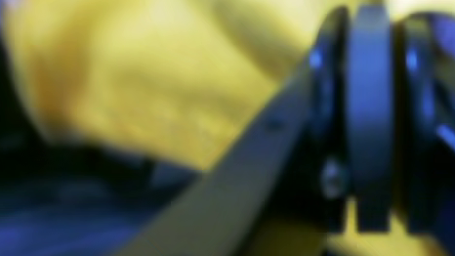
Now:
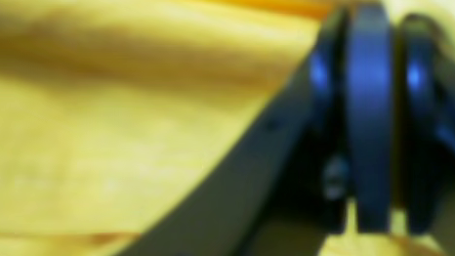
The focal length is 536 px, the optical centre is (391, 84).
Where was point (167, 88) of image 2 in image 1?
out of view
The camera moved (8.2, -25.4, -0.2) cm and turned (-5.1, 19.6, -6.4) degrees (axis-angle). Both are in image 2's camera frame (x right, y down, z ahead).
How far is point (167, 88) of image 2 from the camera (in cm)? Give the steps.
Same point in image 1: out of view, so can't triangulate
Estimated depth ≈ 15.4 cm
